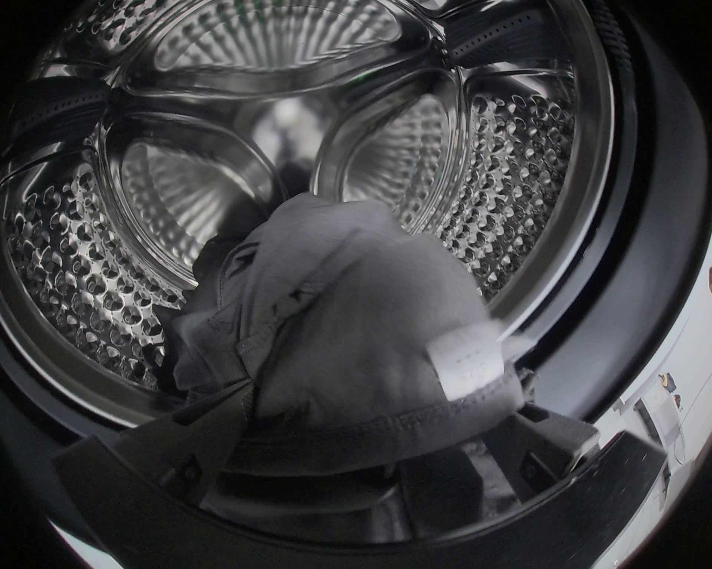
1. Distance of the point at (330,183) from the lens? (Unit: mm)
That's 201mm.
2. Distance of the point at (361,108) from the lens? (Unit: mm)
That's 162mm.
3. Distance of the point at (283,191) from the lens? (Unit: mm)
That's 192mm.
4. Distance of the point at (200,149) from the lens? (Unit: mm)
That's 143mm.
